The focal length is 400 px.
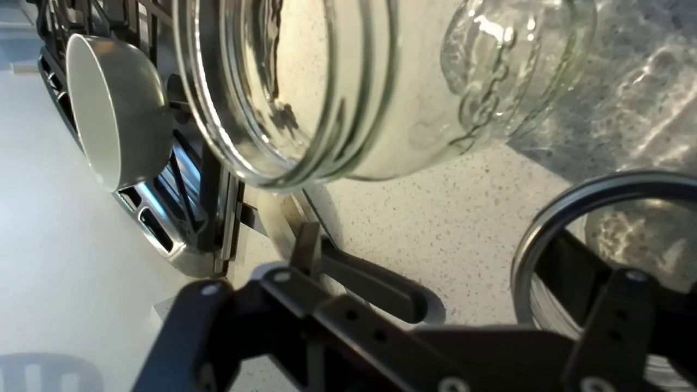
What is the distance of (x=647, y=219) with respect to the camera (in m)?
0.198

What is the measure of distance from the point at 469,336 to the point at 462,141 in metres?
0.076

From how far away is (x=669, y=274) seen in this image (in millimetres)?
197

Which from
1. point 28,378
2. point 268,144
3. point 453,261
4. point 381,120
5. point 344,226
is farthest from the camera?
point 28,378

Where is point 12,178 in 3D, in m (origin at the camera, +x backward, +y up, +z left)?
(-0.643, 0.030, 0.544)

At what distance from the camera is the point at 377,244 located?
342 millimetres

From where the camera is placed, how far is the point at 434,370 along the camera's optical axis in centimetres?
7.3

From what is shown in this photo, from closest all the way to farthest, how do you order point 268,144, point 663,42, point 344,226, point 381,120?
point 381,120
point 268,144
point 663,42
point 344,226

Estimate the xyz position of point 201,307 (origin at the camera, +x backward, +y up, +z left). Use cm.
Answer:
(-10.1, -2.8, 3.8)

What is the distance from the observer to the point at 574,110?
0.210 metres

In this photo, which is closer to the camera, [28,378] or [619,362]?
[619,362]

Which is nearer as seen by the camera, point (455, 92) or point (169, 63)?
point (455, 92)

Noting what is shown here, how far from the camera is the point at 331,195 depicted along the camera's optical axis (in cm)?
36.6

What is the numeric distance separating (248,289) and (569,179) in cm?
18.7

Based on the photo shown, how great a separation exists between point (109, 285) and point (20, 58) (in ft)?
2.311

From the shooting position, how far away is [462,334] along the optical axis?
0.312 feet

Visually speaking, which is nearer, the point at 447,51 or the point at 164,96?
the point at 447,51

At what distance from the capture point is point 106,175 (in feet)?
1.636

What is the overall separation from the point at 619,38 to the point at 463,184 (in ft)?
0.381

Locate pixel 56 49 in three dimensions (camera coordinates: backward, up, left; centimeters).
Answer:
(-80.8, 29.9, 59.4)

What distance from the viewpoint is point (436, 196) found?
286 mm

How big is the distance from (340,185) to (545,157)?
17.5 cm

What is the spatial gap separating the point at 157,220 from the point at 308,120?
0.332 m
